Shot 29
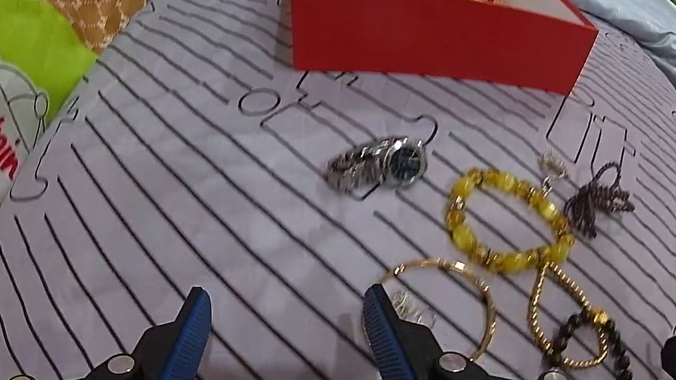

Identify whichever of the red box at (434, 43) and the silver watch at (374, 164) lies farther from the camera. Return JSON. {"estimate": "red box"}
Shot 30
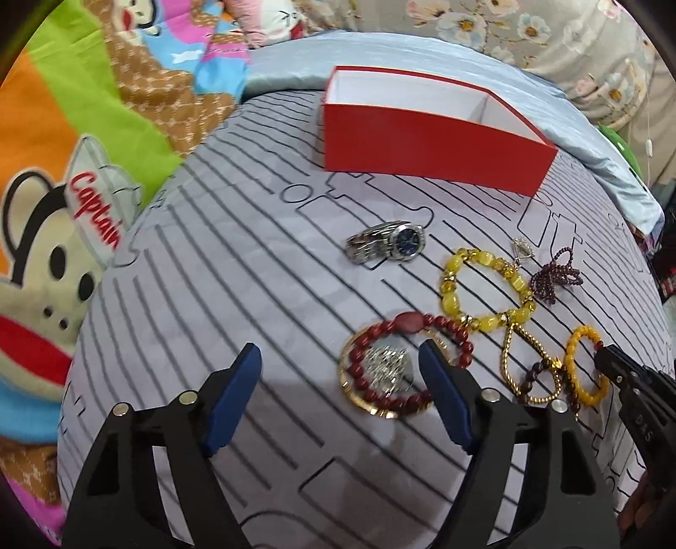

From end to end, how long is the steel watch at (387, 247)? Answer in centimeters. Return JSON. {"estimate_cm": 5.4}
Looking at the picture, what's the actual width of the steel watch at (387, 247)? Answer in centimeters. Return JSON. {"estimate_cm": 2.4}
